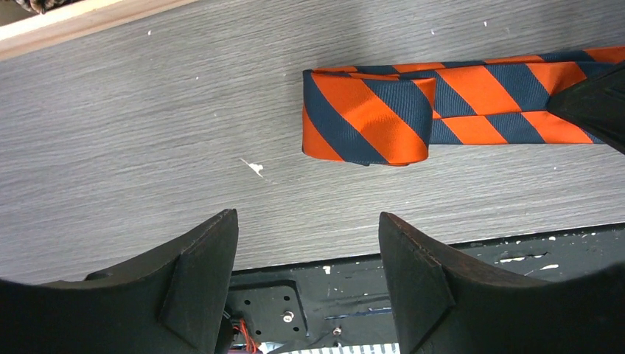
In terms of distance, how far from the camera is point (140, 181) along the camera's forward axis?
0.924 feet

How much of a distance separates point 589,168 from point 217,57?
0.973 feet

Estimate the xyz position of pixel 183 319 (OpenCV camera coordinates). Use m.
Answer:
(-0.036, 0.039, 0.088)

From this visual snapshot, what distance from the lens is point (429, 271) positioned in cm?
8.6

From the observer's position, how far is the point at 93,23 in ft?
0.694

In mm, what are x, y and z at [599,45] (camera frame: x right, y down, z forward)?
(192, -90, 211)

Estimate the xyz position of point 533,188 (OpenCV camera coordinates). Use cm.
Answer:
(17.8, 0.7, 25.3)

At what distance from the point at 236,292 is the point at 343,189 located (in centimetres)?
15.1

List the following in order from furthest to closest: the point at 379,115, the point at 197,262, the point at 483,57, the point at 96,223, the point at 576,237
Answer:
the point at 96,223 > the point at 576,237 > the point at 483,57 > the point at 379,115 > the point at 197,262

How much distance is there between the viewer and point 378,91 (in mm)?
190

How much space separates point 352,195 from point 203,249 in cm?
18.1

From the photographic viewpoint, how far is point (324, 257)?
29.6cm

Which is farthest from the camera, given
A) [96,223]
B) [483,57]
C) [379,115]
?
[96,223]

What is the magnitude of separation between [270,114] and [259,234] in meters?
0.111

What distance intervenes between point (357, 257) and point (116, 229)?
0.760 ft

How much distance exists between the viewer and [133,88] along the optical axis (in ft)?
0.821

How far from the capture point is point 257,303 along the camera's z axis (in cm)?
31.6

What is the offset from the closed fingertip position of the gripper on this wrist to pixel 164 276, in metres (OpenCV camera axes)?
(-0.033, 0.006, -0.072)

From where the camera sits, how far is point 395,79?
19.3cm

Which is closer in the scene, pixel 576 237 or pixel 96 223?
pixel 576 237

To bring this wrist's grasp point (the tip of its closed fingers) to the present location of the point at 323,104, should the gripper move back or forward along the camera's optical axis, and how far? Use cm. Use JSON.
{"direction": "forward", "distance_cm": 5.7}

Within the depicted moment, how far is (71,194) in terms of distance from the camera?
0.962 ft

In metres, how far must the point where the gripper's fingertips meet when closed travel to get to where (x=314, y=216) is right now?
0.132

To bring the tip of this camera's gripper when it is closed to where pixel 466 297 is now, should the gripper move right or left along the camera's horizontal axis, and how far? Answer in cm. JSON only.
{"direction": "right", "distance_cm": 3.4}

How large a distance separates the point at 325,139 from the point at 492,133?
0.125 meters

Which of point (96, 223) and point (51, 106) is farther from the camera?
point (96, 223)
